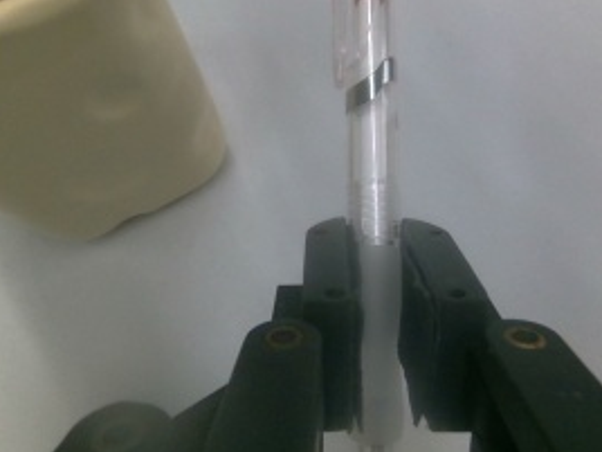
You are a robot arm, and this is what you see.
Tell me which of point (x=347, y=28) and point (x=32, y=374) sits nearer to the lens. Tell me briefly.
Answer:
It's point (x=347, y=28).
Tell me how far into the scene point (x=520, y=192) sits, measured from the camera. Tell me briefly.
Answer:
That's 19 cm.
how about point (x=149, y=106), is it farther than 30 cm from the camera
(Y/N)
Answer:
N
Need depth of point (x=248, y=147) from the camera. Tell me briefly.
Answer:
Looks like 21 cm.
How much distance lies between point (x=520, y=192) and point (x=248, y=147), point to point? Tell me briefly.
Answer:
11 cm
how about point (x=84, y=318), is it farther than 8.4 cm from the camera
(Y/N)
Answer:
Y
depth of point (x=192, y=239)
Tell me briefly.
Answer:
20 cm or so.
